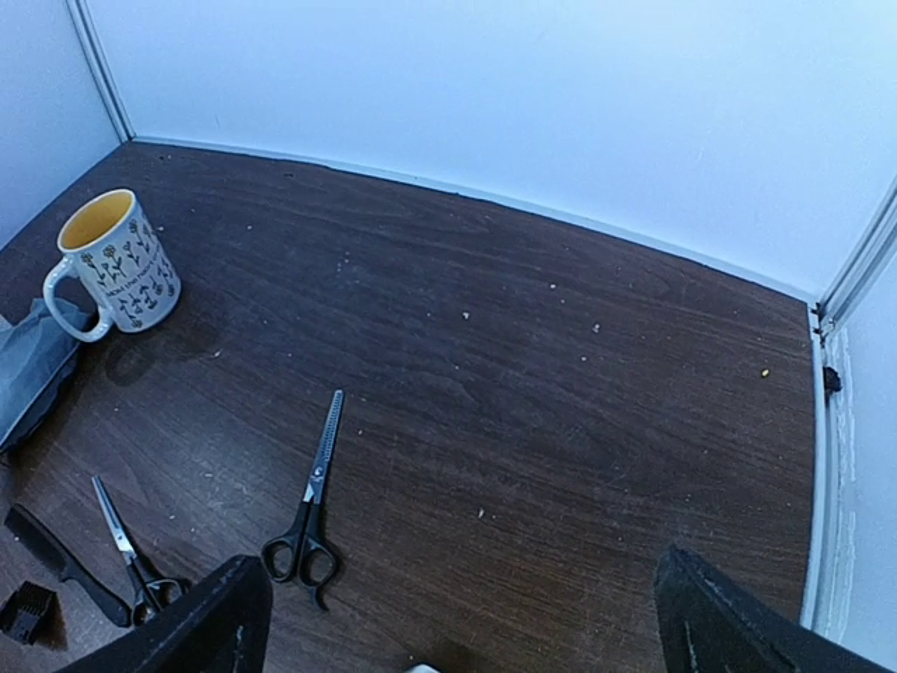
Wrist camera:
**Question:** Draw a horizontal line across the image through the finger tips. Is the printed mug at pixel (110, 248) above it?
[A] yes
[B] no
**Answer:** A

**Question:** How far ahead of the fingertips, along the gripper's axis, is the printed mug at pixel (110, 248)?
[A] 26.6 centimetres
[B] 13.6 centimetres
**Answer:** A

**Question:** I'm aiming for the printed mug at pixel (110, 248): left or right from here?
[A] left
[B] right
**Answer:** A

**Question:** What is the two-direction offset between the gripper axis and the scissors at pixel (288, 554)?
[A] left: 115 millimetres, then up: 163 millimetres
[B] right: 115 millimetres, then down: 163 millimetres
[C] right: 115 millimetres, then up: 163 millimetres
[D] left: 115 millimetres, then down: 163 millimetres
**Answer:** D

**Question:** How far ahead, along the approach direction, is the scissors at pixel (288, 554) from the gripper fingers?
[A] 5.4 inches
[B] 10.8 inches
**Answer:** A

